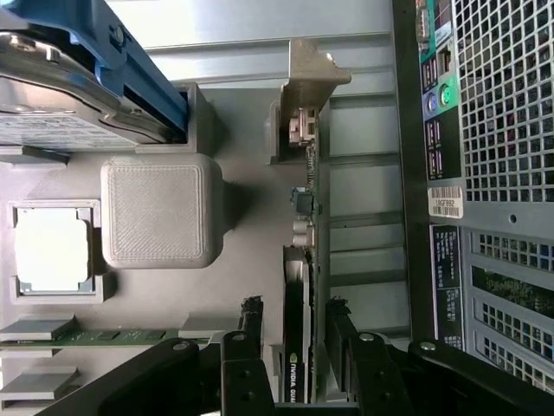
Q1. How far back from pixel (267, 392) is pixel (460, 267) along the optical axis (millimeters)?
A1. 138 mm

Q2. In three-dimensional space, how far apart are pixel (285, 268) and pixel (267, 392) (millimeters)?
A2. 82 mm

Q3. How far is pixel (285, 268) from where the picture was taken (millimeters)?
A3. 157 mm

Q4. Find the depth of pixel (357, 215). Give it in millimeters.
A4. 230 mm

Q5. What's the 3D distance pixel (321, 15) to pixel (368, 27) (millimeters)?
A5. 32 mm

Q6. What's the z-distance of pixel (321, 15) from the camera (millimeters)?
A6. 224 mm

